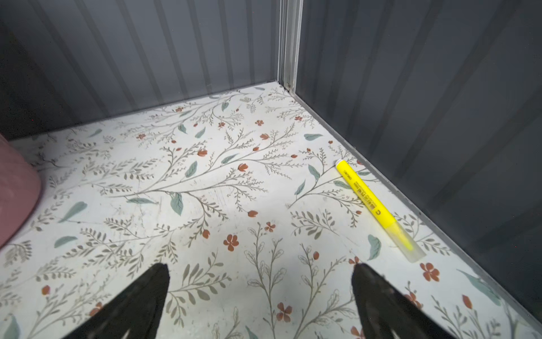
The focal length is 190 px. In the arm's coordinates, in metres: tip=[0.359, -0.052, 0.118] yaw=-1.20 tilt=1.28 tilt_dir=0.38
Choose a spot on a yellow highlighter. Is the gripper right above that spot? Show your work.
Yellow highlighter: pixel (371, 202)
Going straight down, the gripper lands at: (263, 318)
Gap right in the image ~ 0.128 m
Gap up in the image ~ 0.096 m
Image right, in the arm's axes = (cos(yaw), sin(yaw)) = (cos(-1.20), sin(-1.20)) = (0.362, -0.932)
Image up, in the arm's axes = (-sin(yaw), cos(yaw)) = (0.932, 0.362)
Move = gap right * image right + gap up * image up = 0.128 * (0.362, -0.932) + 0.096 * (0.932, 0.362) = (0.136, -0.085) m
Goal = tip + move = (0.359, -0.052) + (0.136, -0.085) = (0.495, -0.137) m
Length of the move = sqrt(0.136**2 + (-0.085)**2) = 0.160 m
Lined up (within 0.02 m)? 0.160 >= 0.02, so no
